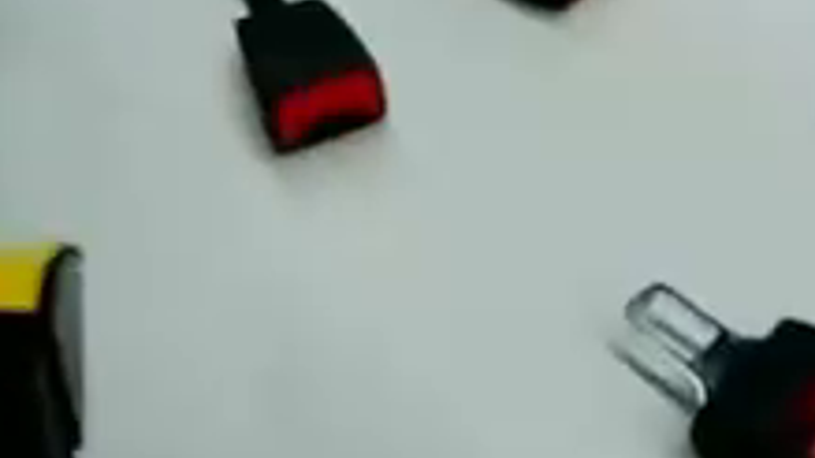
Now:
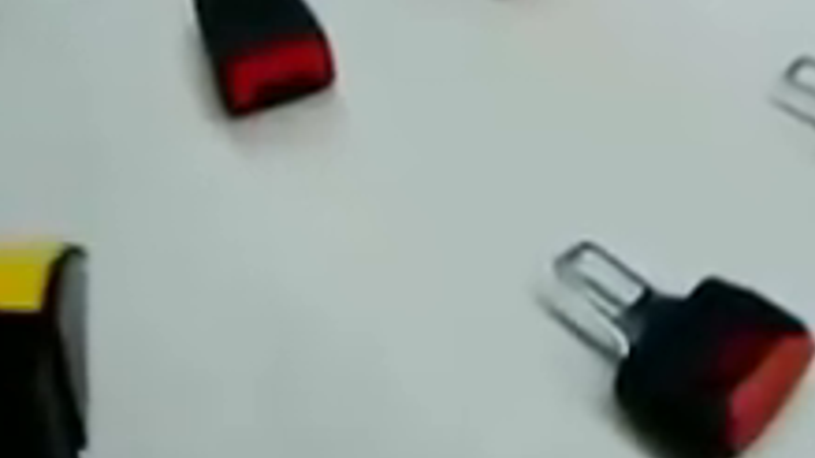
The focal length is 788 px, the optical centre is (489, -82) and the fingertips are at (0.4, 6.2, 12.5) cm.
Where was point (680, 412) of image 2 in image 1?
out of view
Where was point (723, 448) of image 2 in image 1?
out of view
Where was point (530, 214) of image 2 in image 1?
[592, 248]
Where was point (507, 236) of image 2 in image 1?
[570, 274]
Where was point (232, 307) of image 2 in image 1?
[283, 351]
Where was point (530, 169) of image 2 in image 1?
[593, 205]
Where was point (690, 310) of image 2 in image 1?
[769, 354]
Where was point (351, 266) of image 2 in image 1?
[409, 309]
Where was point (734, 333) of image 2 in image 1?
out of view
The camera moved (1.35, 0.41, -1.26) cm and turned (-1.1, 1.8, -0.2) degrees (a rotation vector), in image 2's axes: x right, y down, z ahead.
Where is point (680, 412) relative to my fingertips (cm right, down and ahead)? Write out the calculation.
Same point in image 1: out of view, so can't triangulate
Estimated depth ~ 18.3 cm
Right of the camera ~ 5.3 cm
Down from the camera ~ 13.7 cm
From the fingertips = (right, down, depth) - fingertips = (5.3, 13.7, 18.3) - (0.4, 6.2, 12.5) = (4.9, 7.5, 5.8) cm
Between the fingers? no
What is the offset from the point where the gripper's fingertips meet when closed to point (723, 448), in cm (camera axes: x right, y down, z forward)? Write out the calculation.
Same point in image 1: out of view, so can't triangulate
Estimated depth ~ 17.4 cm
Right of the camera ~ 6.5 cm
Down from the camera ~ 14.6 cm
From the fingertips = (right, down, depth) - fingertips = (6.5, 14.6, 17.4) - (0.4, 6.2, 12.5) = (6.1, 8.4, 4.9) cm
Between the fingers? no
